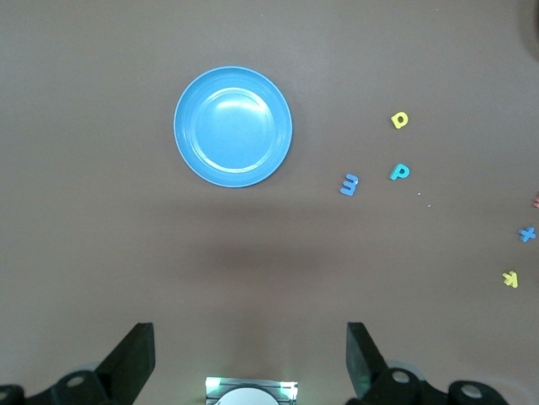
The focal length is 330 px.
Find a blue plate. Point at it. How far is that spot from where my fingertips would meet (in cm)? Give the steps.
Where the fingertips would meet: at (251, 329), depth ≈ 16.4 cm
Blue plate: at (232, 118), depth ≈ 56.1 cm
Ahead = object depth − fingertip depth = 56.1 − 16.4 = 39.7 cm
Right of the fingertips ≈ -5.7 cm
Down from the fingertips ≈ -21.3 cm
Total distance = √(ahead² + right² + down²) = √(39.7² + (-5.7)² + (-21.3)²) = 45.4 cm
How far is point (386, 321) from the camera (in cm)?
65.8
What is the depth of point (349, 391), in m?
0.697
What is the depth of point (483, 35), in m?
0.535
